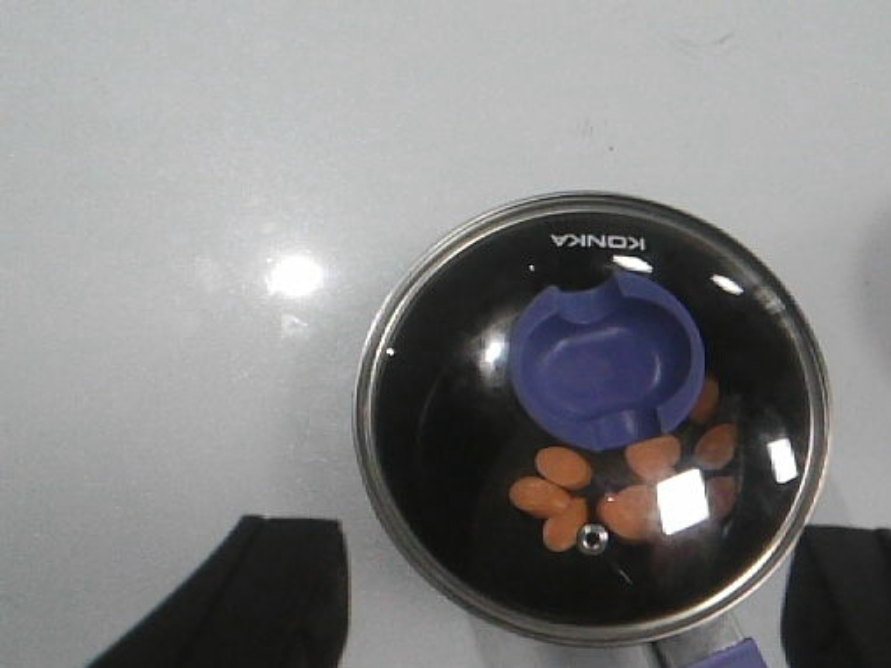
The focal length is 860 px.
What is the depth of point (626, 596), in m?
0.290
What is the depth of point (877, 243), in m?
0.434
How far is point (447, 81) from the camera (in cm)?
45.7
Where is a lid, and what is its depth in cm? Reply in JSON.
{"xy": [591, 391], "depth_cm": 27.0}
